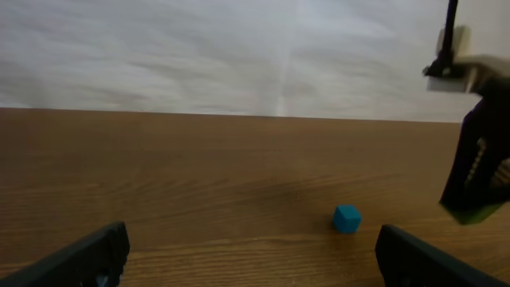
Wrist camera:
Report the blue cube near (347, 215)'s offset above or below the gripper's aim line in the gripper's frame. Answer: Down: 0.172 metres.
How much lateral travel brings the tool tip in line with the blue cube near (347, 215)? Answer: Right: 0.122 metres.
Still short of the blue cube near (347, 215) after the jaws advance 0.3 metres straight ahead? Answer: No.
